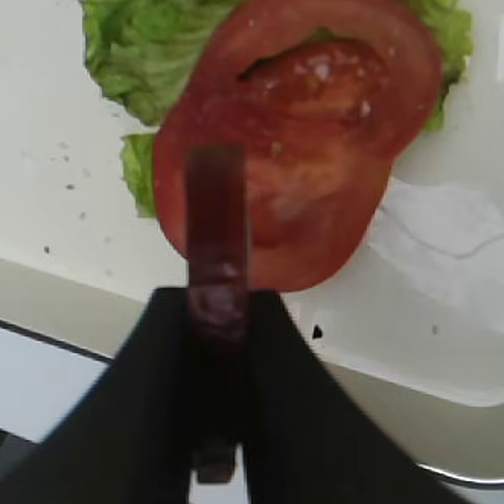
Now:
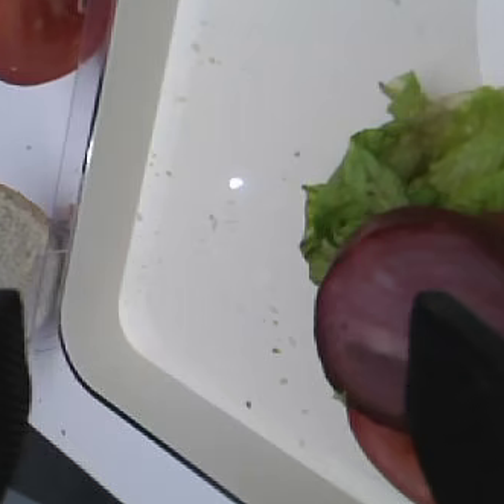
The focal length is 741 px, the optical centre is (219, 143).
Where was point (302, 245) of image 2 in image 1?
[87, 64]
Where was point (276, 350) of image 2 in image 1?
[70, 187]
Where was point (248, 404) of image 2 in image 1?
[47, 249]
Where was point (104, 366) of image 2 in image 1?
out of view
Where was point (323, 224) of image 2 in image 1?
[110, 27]
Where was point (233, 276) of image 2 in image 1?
[13, 120]
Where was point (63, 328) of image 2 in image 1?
out of view
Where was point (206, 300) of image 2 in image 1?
out of view
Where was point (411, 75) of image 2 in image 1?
out of view
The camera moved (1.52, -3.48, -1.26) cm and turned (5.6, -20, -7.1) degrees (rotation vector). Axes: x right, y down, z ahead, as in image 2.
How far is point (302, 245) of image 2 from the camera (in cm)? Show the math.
Same point in image 1: (87, 64)
Lens distortion: small
With the camera's turn undone = (87, 64) rotated by (-5.6, 20, 7.1) degrees = (354, 138)
Shift in y = 138 - 245 = -107 px
Pixels from centre = 138 - 143 = -5 px
Depth = (focal length · move down - pixels from centre · move ahead) / shift = (741 · (-3.48) - (-5) · (-1.26)) / (-107) = (-2578.68 - 6.3) / (-107) = -2584.98 / (-107) = 24.2 cm
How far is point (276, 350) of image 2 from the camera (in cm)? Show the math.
Same point in image 1: (70, 187)
Lens distortion: small
With the camera's turn undone = (70, 187) rotated by (-5.6, 20, 7.1) degrees = (322, 257)
Shift in y = 257 - 350 = -93 px
Pixels from centre = 257 - 143 = 114 px
Depth = (focal length · move down - pixels from centre · move ahead) / shift = (741 · (-3.48) - 114 · (-1.26)) / (-93) = (-2578.68 - (-143.64)) / (-93) = -2435.04 / (-93) = 26.2 cm
